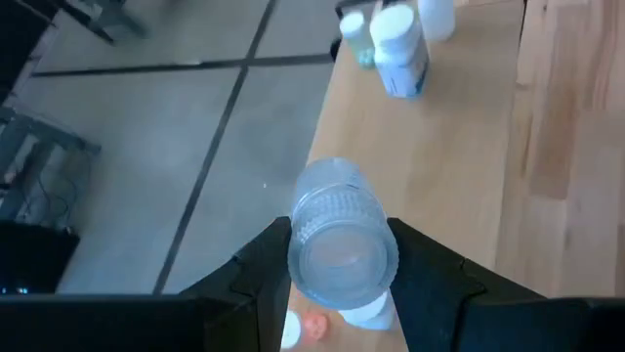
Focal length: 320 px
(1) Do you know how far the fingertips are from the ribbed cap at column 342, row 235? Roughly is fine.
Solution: 2 cm
